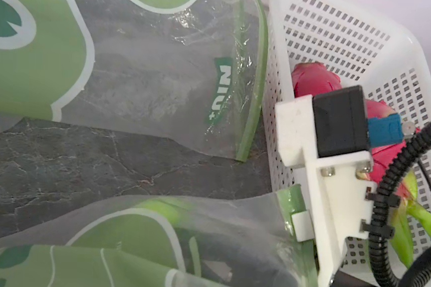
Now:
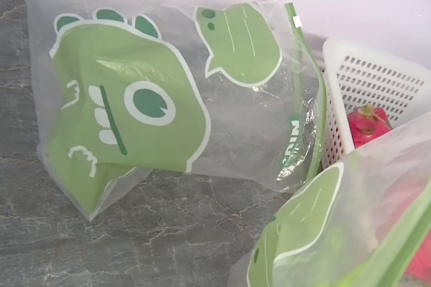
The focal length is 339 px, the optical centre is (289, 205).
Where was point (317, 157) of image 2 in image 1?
[256, 115]
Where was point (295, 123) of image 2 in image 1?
[225, 69]
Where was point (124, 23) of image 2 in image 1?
out of view
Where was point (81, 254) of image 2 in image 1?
out of view
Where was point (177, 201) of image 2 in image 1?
[61, 160]
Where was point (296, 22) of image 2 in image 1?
out of view
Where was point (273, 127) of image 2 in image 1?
[194, 71]
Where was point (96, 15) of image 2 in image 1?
out of view
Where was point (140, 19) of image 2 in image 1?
out of view
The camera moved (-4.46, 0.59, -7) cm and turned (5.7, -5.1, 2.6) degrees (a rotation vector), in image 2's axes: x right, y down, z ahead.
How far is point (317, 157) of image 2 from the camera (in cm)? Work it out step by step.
Same point in image 1: (256, 115)
Lens distortion: small, but non-square pixels can throw off triangulation
Estimated depth: about 44.7 cm
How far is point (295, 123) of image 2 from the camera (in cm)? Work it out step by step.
Same point in image 1: (225, 69)
Lens distortion: small, but non-square pixels can throw off triangulation
Estimated depth: about 41.3 cm
